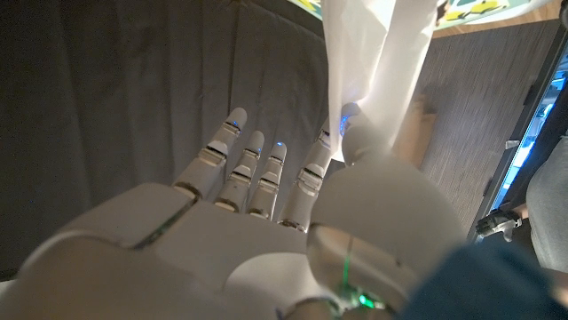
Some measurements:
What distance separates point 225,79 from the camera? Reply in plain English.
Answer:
That's 25.1 inches.
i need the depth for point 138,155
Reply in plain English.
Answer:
22.5 inches or so.
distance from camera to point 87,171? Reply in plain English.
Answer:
Roughly 20.6 inches.
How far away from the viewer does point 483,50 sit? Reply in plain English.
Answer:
Close to 57.0 inches.
